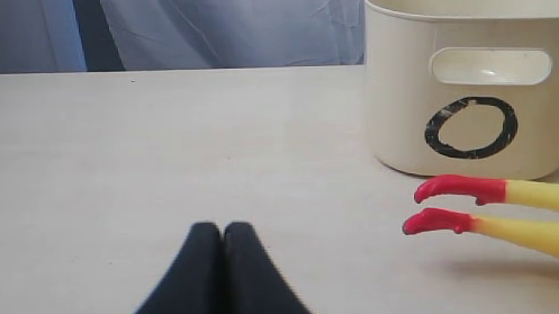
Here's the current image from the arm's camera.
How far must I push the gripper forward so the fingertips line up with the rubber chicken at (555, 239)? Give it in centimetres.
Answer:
19.8 cm forward.
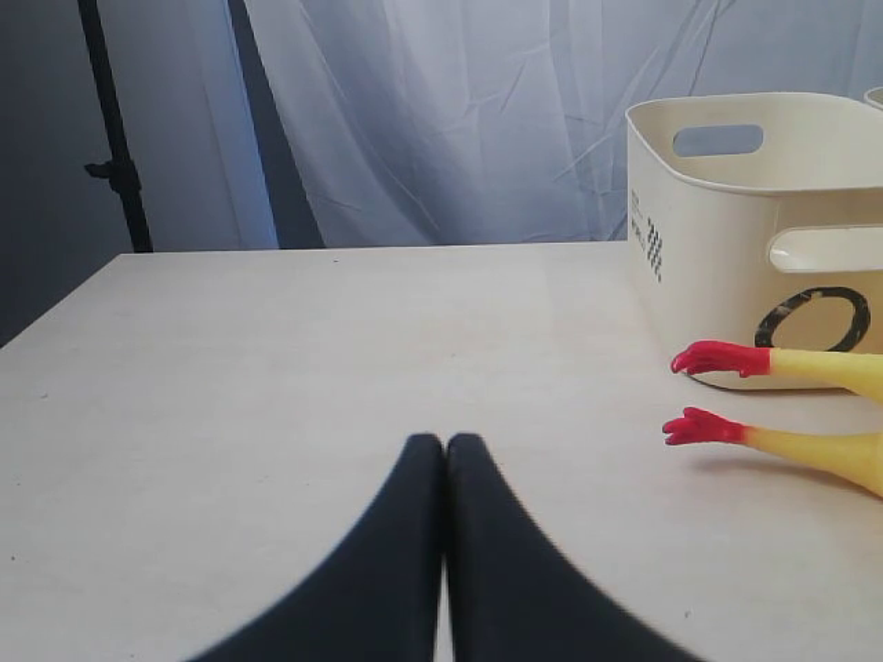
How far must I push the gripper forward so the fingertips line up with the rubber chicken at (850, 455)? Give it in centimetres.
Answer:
19.9 cm forward.
